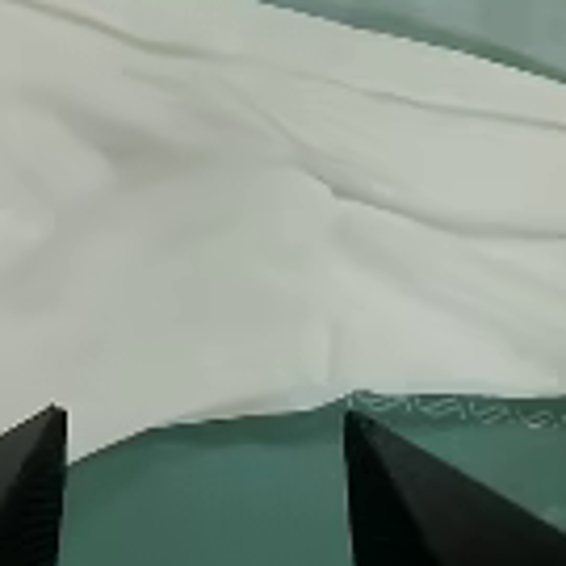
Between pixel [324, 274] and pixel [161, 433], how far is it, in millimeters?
roughly 100 mm
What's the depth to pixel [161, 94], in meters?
roughly 0.374 m
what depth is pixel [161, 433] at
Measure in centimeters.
roughly 36.6 cm
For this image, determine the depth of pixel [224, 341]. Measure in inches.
roughly 15.2 in
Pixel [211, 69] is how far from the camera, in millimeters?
roughly 389 mm
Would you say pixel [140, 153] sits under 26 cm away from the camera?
no
